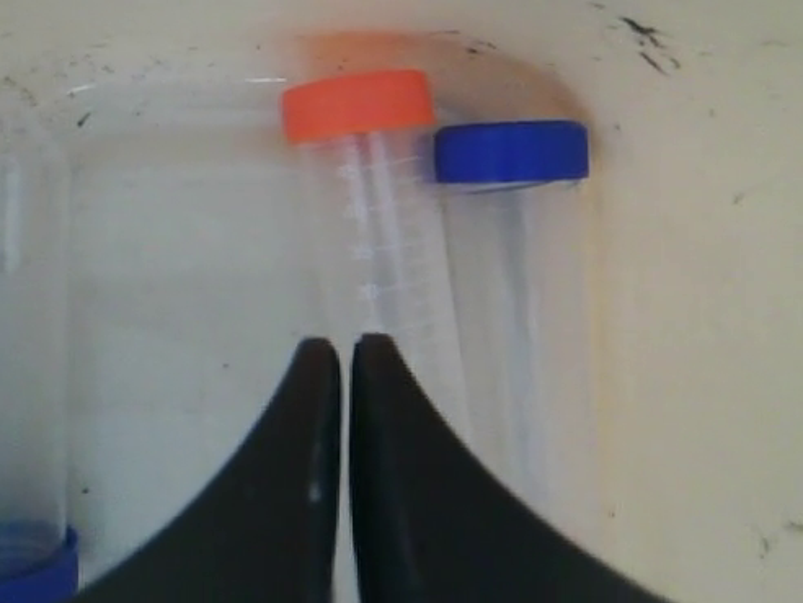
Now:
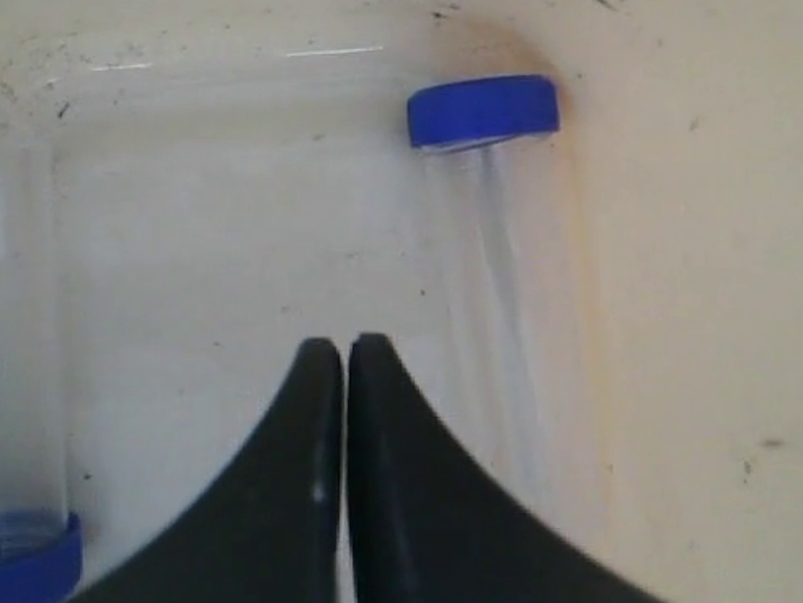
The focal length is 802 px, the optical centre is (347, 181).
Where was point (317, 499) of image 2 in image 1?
on the gripper
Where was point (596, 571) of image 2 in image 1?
on the gripper
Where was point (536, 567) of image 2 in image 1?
on the gripper
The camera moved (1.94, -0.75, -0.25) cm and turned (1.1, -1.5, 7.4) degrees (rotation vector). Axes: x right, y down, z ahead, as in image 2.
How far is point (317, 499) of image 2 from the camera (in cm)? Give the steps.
Same point in image 1: it moves with the camera, so can't triangulate
Estimated depth ≈ 7.6 cm
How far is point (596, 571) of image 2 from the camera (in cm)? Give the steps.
Same point in image 1: it moves with the camera, so can't triangulate
Estimated depth ≈ 6.4 cm
